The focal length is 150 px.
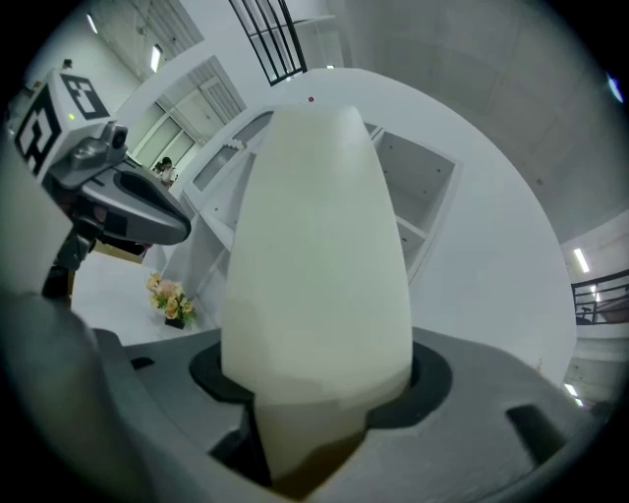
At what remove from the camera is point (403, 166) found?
478 millimetres

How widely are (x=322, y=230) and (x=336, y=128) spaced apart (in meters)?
0.084

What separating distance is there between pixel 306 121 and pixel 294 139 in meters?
0.028

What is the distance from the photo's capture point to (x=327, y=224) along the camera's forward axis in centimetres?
6.2

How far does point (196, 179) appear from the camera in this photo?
1.828ft

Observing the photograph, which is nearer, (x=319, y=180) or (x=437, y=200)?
(x=319, y=180)

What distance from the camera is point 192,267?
0.569 meters

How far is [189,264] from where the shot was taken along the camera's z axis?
1.797ft

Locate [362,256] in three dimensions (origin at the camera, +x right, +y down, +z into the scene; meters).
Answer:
(0.018, 0.004, 0.058)

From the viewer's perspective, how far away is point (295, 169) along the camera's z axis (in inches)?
2.82

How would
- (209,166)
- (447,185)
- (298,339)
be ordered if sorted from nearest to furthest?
(298,339) < (447,185) < (209,166)

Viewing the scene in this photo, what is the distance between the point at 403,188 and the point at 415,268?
0.457 m

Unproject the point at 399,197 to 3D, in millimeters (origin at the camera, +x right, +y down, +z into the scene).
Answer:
(362, -215, 578)

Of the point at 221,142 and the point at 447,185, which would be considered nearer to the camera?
the point at 447,185

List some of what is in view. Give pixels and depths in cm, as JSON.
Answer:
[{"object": "panel", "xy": [314, 256], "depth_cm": 5.7}]

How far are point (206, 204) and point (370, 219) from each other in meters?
0.638

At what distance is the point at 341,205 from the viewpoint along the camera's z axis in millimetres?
65

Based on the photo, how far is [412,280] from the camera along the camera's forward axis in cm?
27.2
